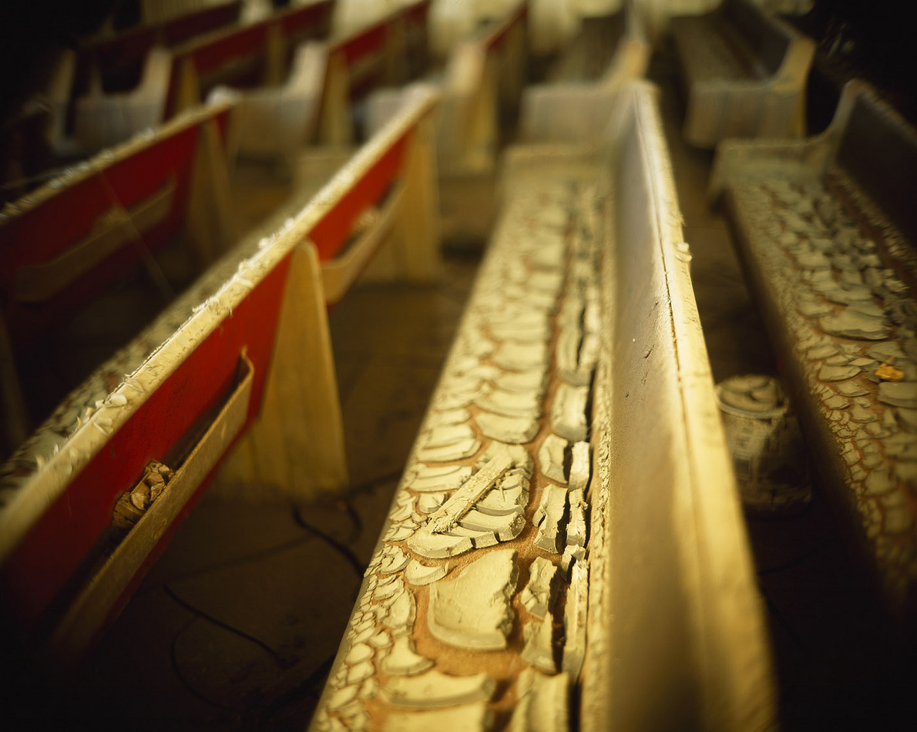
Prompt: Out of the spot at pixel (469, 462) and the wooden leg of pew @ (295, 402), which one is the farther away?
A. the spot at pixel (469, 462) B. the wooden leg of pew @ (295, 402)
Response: B.

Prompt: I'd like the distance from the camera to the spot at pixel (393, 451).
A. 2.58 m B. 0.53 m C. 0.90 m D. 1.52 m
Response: A.

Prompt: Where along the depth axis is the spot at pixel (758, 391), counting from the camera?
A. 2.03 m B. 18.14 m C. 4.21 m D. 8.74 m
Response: A.

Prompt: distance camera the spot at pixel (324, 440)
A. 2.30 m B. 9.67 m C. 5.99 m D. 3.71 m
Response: A.

